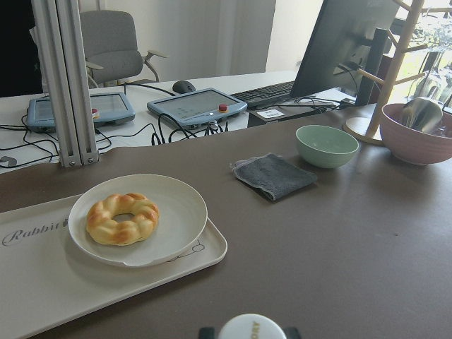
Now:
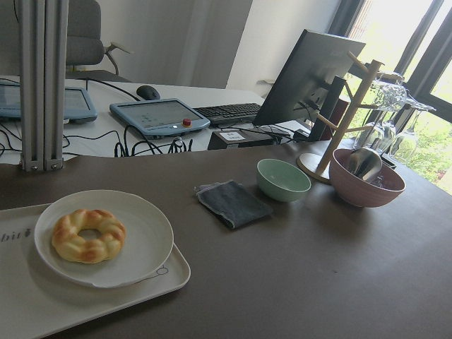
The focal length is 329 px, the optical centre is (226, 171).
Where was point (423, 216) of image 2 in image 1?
out of view
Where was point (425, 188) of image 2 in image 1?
out of view
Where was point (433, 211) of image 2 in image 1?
out of view
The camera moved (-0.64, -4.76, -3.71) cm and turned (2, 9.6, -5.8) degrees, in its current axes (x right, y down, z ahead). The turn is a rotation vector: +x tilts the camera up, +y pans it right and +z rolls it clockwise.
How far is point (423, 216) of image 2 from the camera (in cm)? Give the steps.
In image 1: out of view, so can't triangulate
Depth by eye ≈ 95.4 cm
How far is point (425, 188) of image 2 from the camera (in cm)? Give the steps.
In image 1: out of view, so can't triangulate
Depth by eye ≈ 114.8 cm
